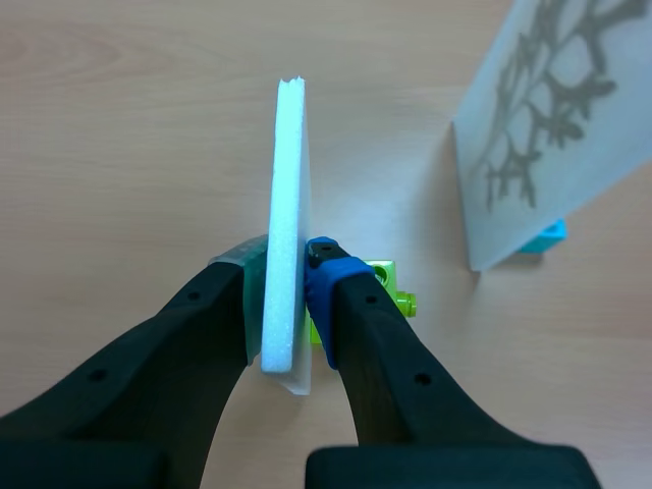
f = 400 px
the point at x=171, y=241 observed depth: 19.3 cm
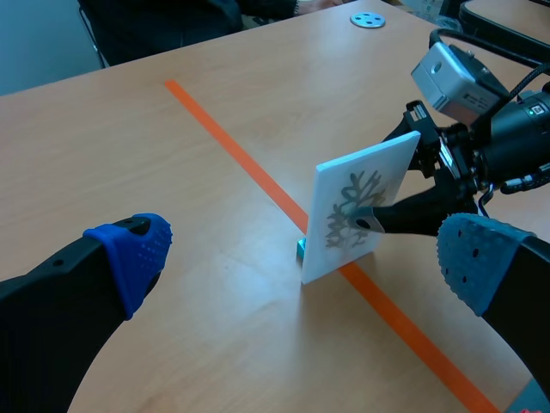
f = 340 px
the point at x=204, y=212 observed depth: 37.6 cm
